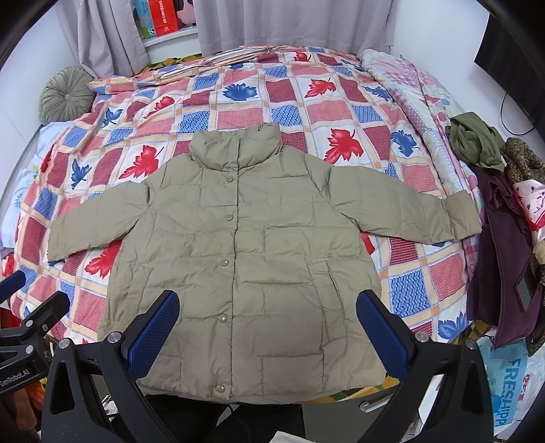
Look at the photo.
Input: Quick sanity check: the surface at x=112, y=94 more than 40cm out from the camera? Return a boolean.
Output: true
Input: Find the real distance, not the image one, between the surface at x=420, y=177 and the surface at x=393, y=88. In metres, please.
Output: Best guess: 0.463m.
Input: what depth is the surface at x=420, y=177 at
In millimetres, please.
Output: It's 478mm away.
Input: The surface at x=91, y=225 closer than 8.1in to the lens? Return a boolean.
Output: false
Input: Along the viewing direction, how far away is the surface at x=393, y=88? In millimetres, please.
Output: Approximately 596mm.
